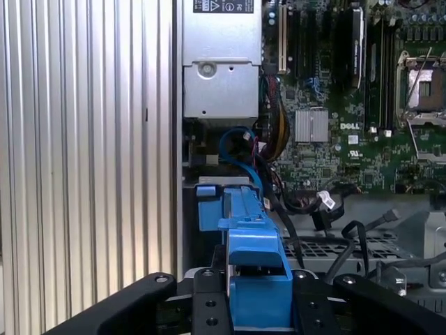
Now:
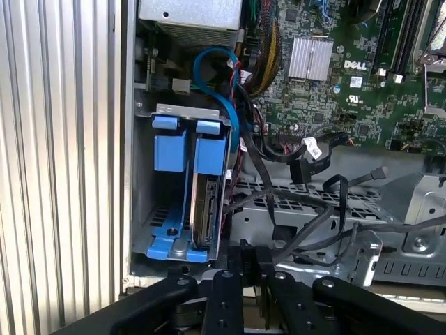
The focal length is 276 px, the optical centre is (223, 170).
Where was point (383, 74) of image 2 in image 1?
[375, 131]
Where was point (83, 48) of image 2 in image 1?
[121, 136]
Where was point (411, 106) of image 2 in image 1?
[405, 154]
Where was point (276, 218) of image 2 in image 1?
[305, 265]
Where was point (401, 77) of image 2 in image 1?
[390, 131]
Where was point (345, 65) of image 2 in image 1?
[342, 127]
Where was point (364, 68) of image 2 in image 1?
[357, 127]
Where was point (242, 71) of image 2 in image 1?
[258, 142]
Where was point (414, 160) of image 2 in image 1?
[420, 200]
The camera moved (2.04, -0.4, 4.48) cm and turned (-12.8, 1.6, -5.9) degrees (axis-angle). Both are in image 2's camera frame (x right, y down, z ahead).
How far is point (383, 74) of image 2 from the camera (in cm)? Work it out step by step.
Same point in image 1: (375, 131)
Lens distortion: small
Without the rotation = (375, 131) rotated by (12.8, -1.6, 5.9) degrees = (379, 83)
Disparity in y = 83 - 74 = 9 px, too small to triangulate
Estimated depth: about 29.5 cm
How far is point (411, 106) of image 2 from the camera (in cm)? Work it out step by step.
Same point in image 1: (405, 154)
Lens distortion: small
Without the rotation = (405, 154) rotated by (12.8, -1.6, 5.9) degrees = (403, 110)
Disparity in x = 403 - 411 = -8 px, too small to triangulate
Estimated depth: about 32.3 cm
